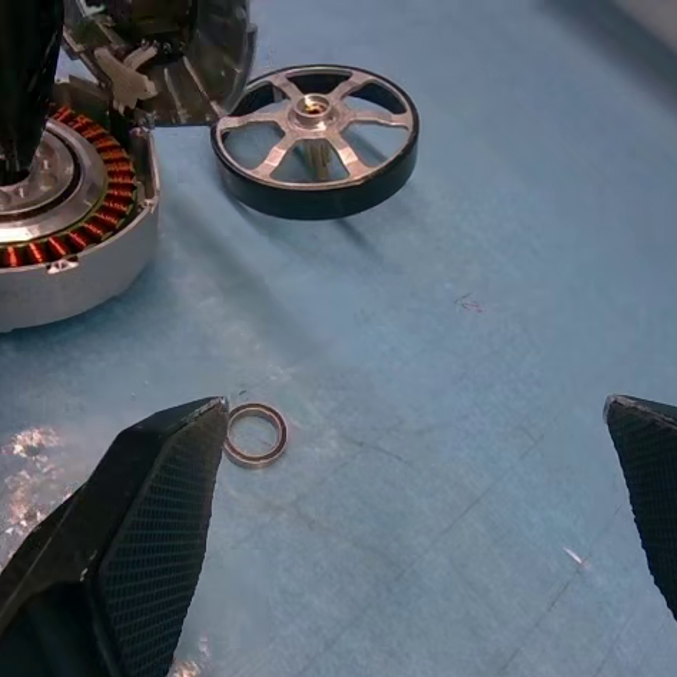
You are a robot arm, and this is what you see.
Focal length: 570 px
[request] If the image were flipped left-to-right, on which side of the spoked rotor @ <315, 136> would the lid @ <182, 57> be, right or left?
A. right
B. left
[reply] A.
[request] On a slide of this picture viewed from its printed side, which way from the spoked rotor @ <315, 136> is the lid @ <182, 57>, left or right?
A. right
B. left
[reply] B.
